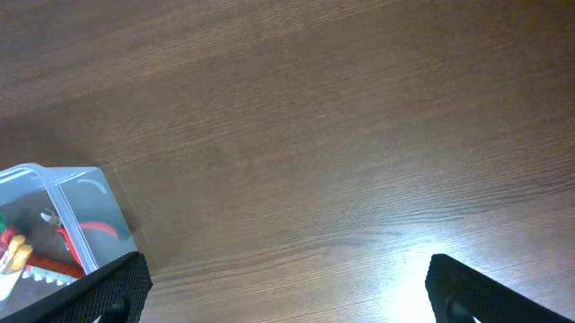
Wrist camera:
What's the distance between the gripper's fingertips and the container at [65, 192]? Approximately 28.3 cm.
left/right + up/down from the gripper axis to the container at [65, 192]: 21.4 cm to the left, 7.3 cm down.
